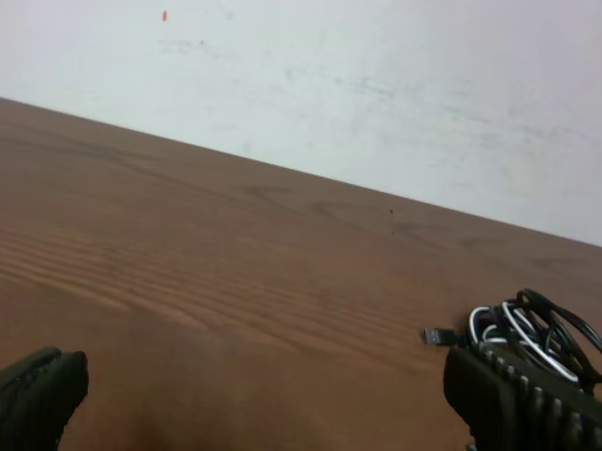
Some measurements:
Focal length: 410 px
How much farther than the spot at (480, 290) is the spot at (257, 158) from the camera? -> 15 cm
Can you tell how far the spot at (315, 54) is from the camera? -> 54 cm
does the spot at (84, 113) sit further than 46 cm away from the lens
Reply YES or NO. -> YES
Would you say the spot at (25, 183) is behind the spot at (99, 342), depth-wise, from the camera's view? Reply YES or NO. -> YES
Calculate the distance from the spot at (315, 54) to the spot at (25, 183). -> 38 cm
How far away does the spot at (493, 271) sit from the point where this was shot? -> 51 cm
